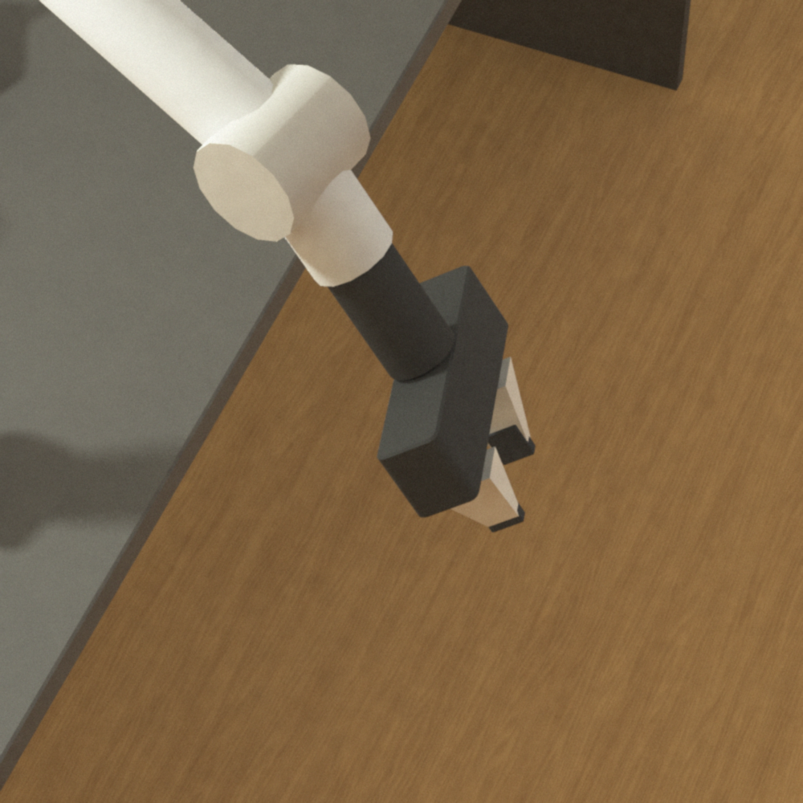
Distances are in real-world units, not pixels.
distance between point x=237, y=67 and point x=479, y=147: 1.78 m
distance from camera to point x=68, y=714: 2.84 m
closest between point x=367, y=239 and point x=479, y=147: point x=367, y=239
